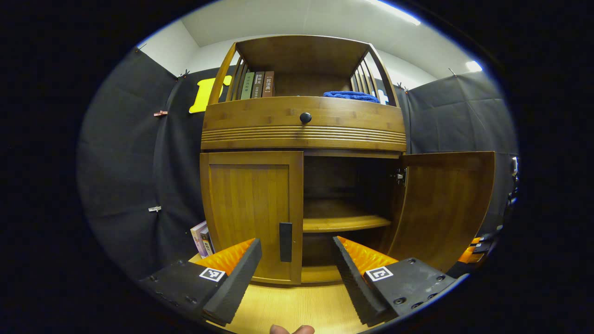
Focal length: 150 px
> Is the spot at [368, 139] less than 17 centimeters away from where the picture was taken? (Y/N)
N
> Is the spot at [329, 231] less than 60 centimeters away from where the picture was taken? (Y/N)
Y
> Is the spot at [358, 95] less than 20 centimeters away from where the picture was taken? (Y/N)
N
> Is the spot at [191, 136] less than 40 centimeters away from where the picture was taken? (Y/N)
N
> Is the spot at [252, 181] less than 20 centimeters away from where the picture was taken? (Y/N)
N
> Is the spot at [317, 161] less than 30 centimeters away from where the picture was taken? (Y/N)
N
